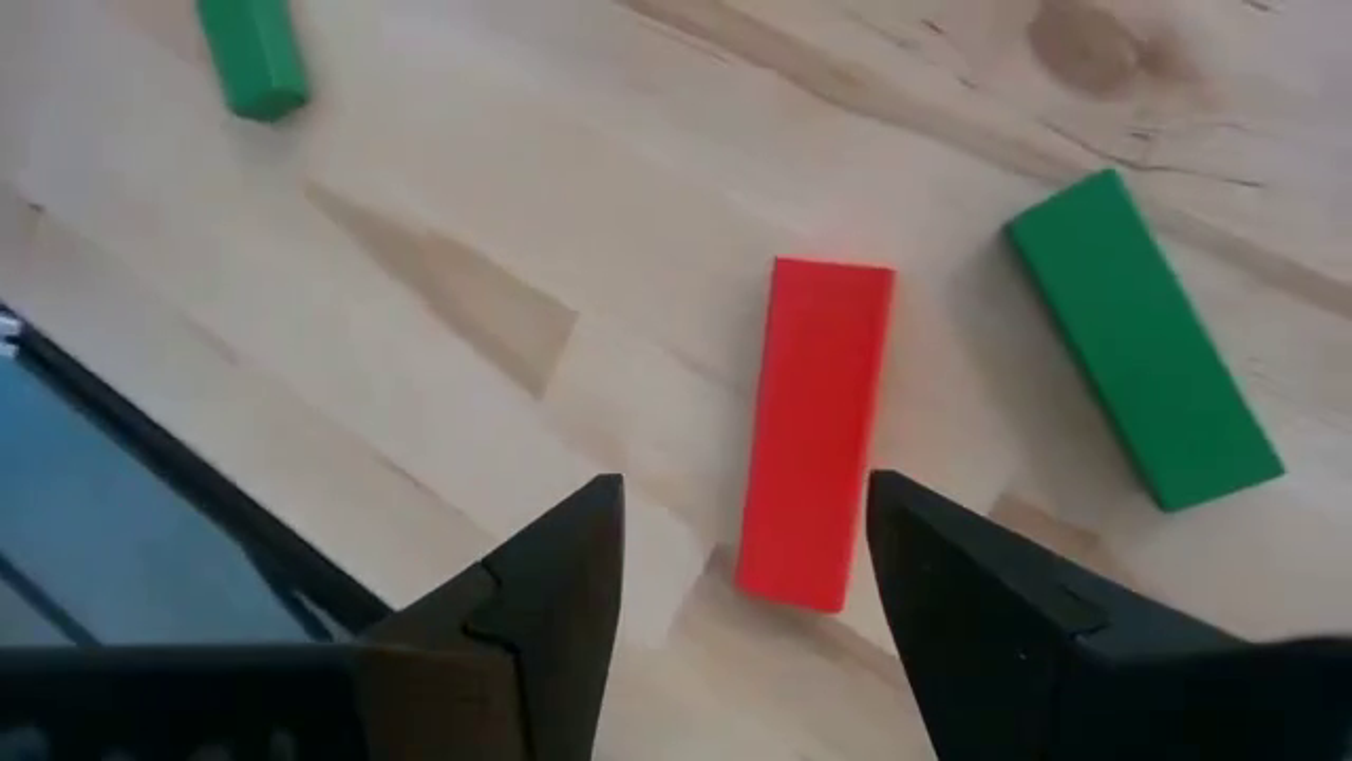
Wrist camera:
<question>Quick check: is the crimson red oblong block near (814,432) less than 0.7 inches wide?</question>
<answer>No</answer>
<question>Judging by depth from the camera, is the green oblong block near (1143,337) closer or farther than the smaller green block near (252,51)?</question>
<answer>Closer</answer>
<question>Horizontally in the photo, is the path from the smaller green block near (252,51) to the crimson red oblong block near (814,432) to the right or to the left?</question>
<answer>Right</answer>
